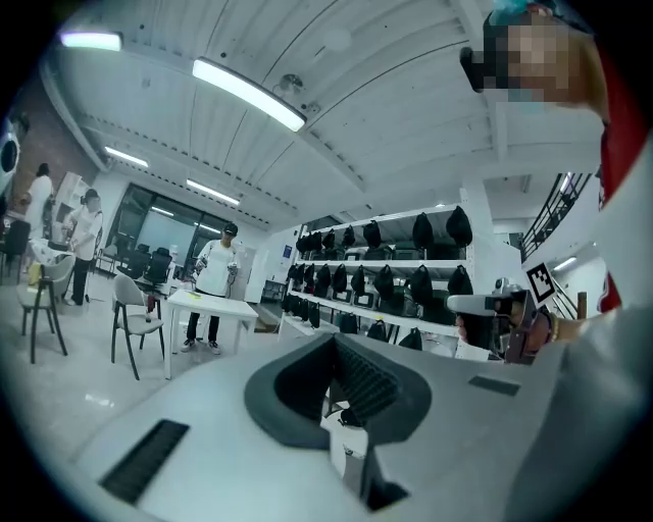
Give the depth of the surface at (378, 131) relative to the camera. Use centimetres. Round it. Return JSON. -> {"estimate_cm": 141}
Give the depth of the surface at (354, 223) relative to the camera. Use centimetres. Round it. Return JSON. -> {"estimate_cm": 158}
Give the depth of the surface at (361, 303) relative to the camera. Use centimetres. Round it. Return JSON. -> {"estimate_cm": 150}
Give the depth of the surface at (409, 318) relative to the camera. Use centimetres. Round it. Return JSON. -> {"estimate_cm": 105}
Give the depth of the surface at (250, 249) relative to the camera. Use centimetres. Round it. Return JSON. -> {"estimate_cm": 434}
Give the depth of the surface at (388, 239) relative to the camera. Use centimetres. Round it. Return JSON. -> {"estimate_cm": 178}
